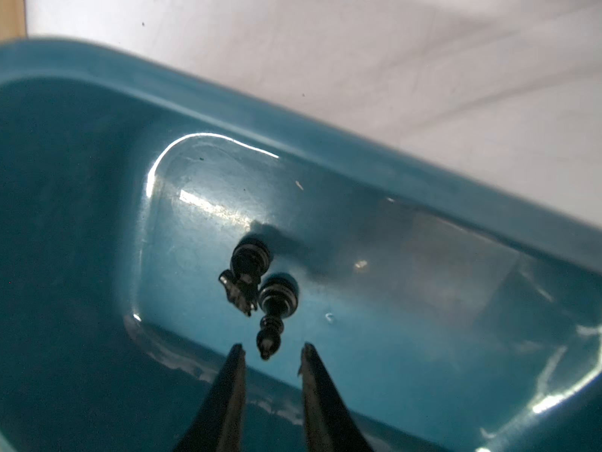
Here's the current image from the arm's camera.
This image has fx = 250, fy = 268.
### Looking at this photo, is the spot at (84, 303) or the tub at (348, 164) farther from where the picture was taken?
The spot at (84, 303).

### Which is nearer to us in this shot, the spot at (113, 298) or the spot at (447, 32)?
The spot at (447, 32).

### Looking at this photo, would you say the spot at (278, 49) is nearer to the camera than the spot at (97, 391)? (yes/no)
Yes.

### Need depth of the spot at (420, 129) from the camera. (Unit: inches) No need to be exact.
4 inches.

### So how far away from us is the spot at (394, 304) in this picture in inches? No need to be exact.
5 inches.

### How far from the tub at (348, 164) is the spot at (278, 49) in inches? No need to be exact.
3 inches.

